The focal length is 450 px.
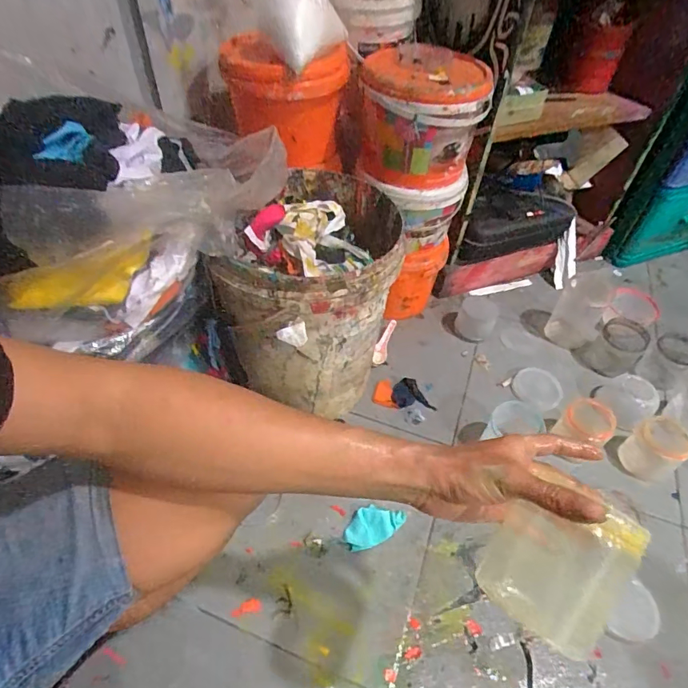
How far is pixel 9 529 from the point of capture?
38.0cm

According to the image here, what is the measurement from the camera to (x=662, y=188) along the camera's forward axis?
1073 millimetres

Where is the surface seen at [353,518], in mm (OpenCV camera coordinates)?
(15, 287, 736)

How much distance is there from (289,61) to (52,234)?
45.1 cm

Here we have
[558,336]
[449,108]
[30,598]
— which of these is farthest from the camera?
[558,336]

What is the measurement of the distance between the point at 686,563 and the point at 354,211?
793 mm

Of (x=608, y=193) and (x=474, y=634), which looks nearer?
(x=474, y=634)

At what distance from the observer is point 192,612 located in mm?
637

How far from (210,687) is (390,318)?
753mm

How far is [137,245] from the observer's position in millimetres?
544

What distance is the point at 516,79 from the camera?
38.26 inches

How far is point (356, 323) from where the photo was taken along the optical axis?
675mm

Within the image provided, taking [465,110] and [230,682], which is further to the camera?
[465,110]

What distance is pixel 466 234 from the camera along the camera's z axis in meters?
1.013

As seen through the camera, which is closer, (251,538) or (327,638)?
(327,638)

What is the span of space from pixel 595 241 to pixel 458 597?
97.6cm

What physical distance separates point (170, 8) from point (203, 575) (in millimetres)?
949

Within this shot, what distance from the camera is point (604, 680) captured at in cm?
61.4

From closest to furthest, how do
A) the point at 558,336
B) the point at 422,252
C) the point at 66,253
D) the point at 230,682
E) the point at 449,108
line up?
the point at 66,253, the point at 230,682, the point at 449,108, the point at 422,252, the point at 558,336

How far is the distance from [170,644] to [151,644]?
0.025 meters

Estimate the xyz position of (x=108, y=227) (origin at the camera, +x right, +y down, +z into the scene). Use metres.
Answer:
(-0.268, -0.132, 0.510)

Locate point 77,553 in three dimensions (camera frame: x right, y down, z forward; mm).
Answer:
(-224, 176, 377)

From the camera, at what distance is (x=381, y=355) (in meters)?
0.989
